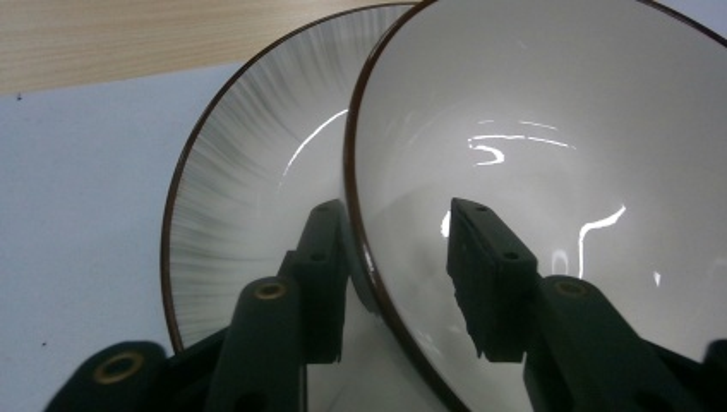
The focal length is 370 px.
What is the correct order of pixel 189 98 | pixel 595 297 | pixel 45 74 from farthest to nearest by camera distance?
1. pixel 45 74
2. pixel 189 98
3. pixel 595 297

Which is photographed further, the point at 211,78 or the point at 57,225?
the point at 211,78

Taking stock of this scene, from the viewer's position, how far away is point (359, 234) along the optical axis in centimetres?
6.2

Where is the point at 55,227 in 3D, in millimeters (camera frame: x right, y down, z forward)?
(-101, 7, 122)

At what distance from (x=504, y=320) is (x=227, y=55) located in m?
0.185

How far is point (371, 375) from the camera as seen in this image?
0.114m

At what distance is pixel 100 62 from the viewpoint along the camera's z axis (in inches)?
7.05

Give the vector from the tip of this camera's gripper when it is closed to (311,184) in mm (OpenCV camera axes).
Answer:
(-29, -14, 23)

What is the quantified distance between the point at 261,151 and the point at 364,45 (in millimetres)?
60

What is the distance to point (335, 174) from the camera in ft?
0.459

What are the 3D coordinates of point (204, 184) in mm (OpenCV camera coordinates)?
(-47, -6, 110)

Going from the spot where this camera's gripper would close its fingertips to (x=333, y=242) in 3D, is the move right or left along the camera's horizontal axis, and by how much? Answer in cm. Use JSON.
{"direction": "left", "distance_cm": 1.7}

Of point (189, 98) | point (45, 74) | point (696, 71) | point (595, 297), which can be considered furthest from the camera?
point (45, 74)

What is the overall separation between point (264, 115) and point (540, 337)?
10.6 centimetres

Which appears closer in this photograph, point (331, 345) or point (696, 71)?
point (331, 345)

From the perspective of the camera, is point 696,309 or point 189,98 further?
point 189,98

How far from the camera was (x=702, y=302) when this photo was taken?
0.117 m

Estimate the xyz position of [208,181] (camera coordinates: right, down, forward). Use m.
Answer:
(-0.046, -0.007, 0.111)

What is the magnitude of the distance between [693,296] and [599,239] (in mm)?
31

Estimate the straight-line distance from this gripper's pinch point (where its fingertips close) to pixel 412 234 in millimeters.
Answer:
25

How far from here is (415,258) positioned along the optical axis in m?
0.132

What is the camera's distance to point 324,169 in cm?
13.9

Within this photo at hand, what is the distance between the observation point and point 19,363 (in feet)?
0.345

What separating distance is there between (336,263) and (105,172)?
107mm

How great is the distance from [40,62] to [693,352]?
0.274 meters

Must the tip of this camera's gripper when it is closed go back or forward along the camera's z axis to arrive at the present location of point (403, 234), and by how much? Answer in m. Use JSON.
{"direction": "forward", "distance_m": 0.023}

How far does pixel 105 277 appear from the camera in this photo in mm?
118
